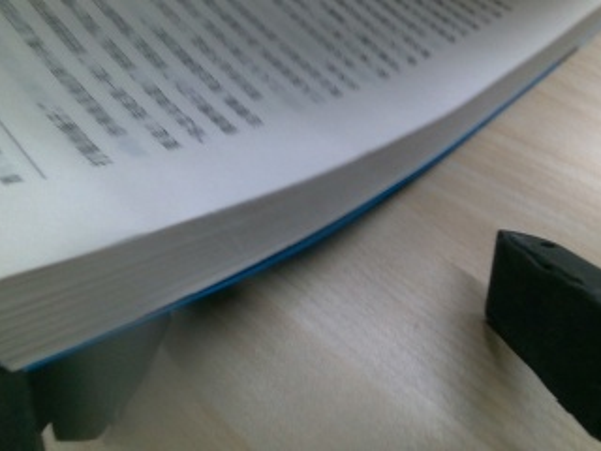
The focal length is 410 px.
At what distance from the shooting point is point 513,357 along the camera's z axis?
100 millimetres

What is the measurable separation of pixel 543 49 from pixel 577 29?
0.021 metres

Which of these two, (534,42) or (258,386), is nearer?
(258,386)

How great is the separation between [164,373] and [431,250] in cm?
7.6

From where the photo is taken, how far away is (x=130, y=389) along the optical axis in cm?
9.3

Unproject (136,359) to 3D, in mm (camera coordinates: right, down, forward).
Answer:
(-38, 31, 94)

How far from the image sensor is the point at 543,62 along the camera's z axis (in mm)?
152

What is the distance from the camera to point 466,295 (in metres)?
0.108

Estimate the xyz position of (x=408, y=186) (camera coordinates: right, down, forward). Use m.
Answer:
(0.033, -0.012, 0.124)

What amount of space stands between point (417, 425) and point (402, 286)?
0.033m

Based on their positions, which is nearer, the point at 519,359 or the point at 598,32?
the point at 519,359

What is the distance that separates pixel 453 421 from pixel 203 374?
0.193 feet

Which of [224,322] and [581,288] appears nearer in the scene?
[581,288]

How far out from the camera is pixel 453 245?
11.5 cm

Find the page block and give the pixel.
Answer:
[177, 188]

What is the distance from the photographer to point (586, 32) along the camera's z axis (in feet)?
0.528

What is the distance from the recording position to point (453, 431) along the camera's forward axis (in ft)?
0.302

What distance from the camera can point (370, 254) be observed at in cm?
11.3
